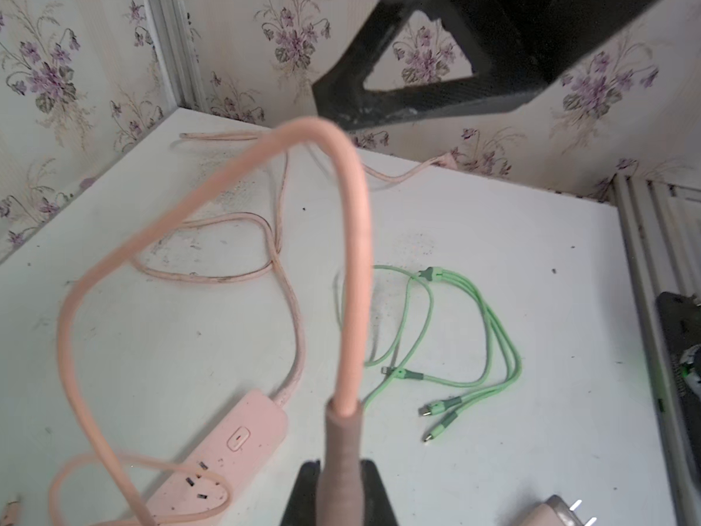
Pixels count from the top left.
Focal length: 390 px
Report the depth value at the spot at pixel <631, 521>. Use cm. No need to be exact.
around 32 cm

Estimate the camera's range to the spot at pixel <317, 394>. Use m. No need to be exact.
around 0.37 m

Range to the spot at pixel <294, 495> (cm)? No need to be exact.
around 8 cm

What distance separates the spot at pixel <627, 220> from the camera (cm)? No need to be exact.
around 55 cm

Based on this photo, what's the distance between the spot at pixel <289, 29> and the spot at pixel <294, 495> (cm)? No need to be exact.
around 66 cm

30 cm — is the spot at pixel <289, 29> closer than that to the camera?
nope

